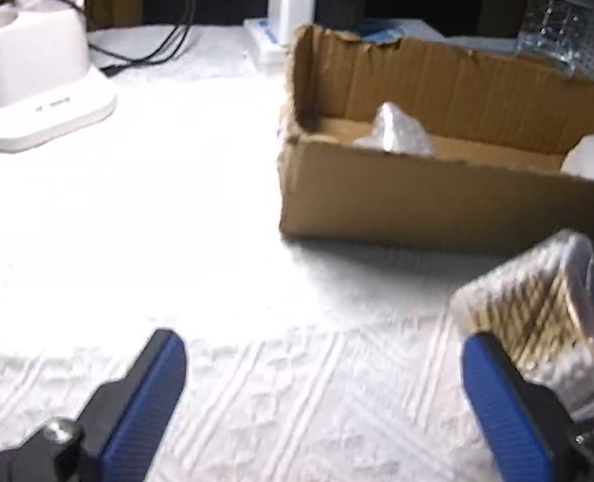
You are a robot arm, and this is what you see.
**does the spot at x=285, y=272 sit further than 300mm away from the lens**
no

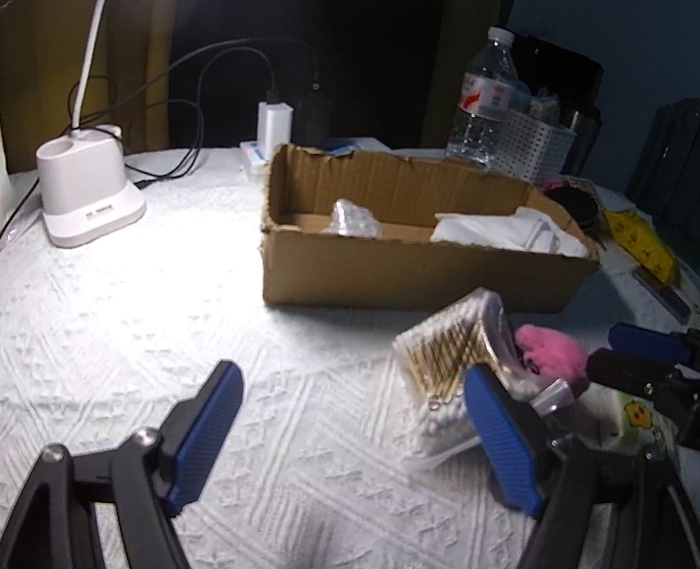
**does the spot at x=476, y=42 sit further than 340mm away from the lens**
yes

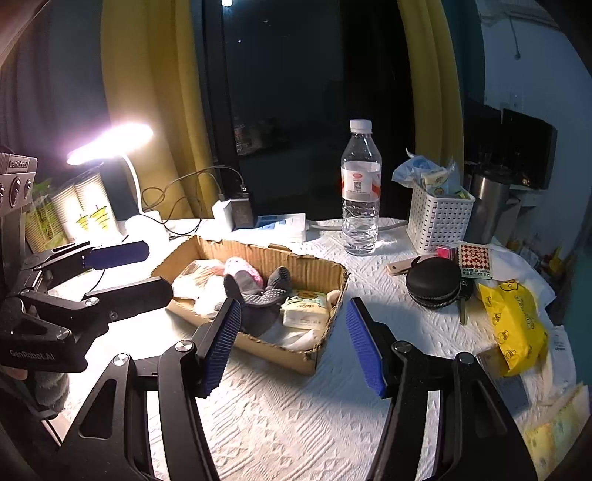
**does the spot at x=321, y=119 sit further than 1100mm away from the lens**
no

